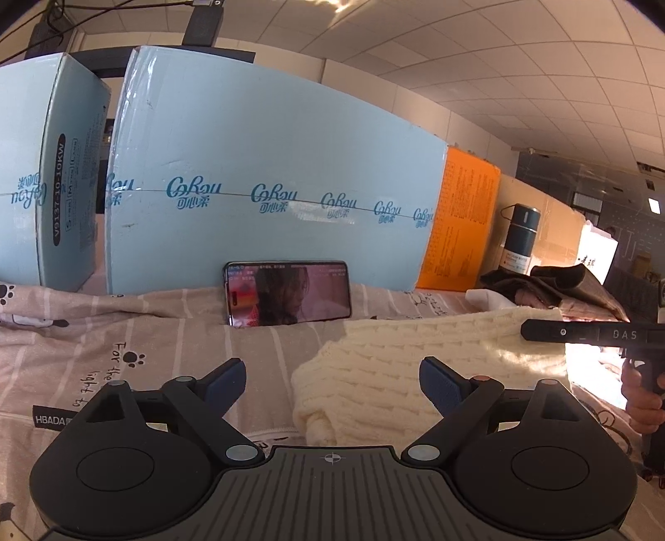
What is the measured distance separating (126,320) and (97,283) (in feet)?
0.627

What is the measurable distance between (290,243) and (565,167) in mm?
6384

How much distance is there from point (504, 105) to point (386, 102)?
1720 mm

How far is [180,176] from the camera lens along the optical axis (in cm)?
24.5

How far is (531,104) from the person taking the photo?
113.04 inches

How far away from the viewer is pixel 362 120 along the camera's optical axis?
0.338m

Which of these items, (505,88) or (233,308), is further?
(505,88)

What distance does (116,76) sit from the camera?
0.237 metres

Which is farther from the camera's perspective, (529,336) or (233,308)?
(233,308)

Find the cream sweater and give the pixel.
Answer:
[415, 353]

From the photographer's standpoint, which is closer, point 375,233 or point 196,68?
point 196,68

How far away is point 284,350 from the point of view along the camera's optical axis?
0.880ft

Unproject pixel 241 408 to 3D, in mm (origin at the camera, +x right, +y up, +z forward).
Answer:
(-63, -84, 193)

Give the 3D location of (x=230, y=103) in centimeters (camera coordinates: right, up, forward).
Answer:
(-9.8, 17.2, 24.4)

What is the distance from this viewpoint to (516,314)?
8.37 inches

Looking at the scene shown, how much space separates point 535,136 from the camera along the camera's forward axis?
3.879 meters

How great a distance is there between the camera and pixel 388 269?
45.7 cm

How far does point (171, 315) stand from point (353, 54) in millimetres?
4049
